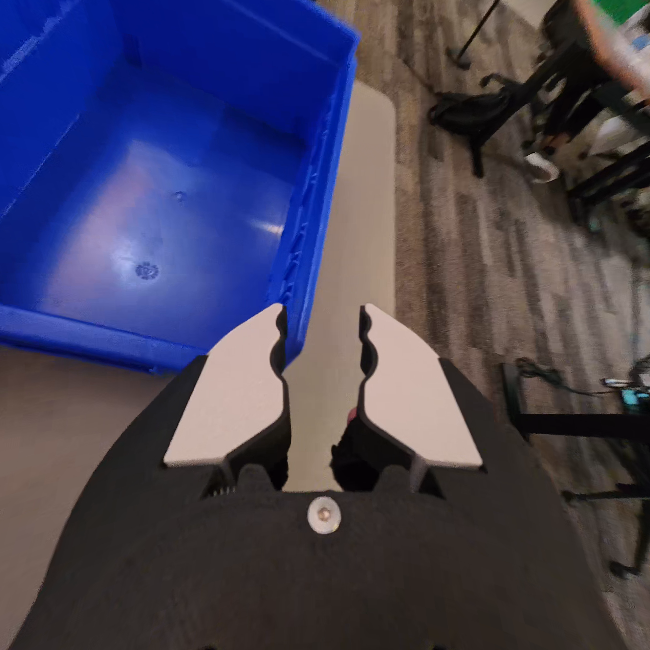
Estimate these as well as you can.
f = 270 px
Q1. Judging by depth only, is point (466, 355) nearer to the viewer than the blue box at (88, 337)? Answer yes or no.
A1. No

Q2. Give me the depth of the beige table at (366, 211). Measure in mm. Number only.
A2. 318

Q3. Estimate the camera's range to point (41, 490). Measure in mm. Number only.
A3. 156

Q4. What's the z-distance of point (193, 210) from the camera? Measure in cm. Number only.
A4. 23.9

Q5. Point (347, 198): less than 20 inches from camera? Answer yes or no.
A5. Yes

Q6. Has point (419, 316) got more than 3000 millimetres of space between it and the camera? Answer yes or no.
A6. No

